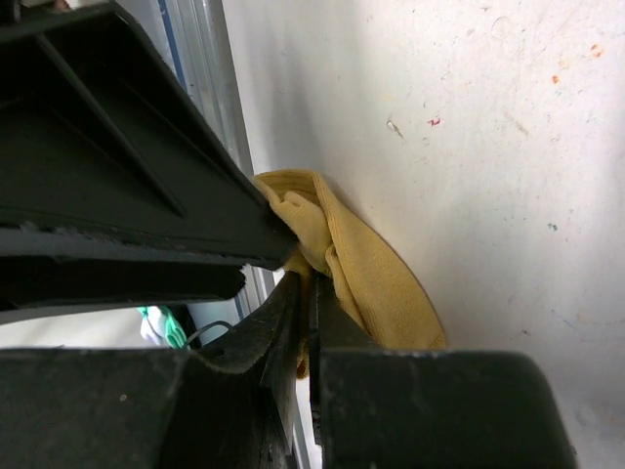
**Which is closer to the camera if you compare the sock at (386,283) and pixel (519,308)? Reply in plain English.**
Of the sock at (386,283) and pixel (519,308), the shallower in depth is pixel (519,308).

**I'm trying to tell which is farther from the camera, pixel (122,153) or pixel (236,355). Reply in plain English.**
Depth comparison of pixel (122,153) and pixel (236,355): the farther is pixel (122,153).

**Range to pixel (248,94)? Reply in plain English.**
Seen from the camera, pixel (248,94) lies at a depth of 7.1in.

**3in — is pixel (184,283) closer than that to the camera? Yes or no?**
no

